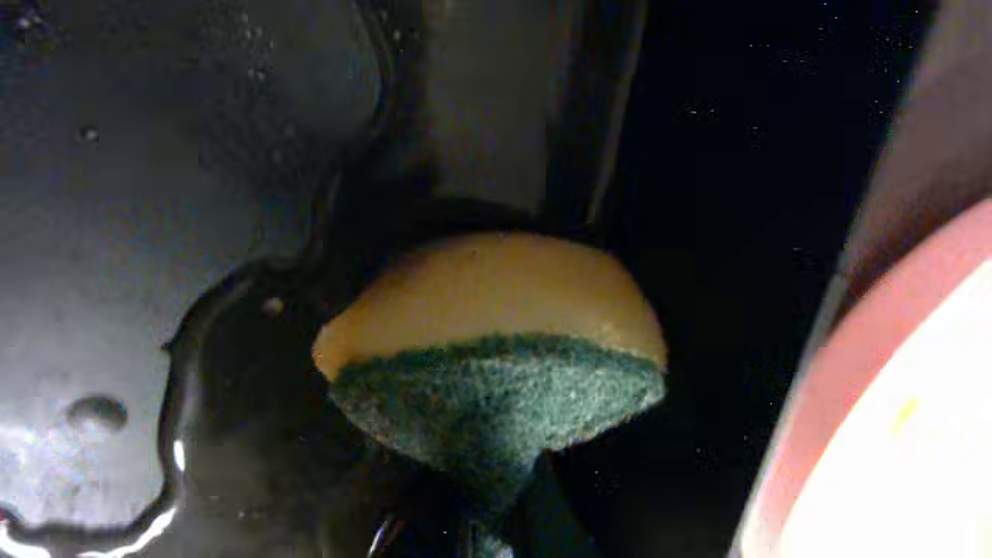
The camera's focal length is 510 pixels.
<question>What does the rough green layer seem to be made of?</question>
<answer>Abrasive scouring pad material.</answer>
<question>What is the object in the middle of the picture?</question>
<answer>It is a two-layered yellow and green scrubbing sponge.</answer>
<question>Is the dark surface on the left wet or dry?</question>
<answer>It looks wet, with liquid pooled on it.</answer>
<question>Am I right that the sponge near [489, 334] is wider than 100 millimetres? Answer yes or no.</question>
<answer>No.</answer>
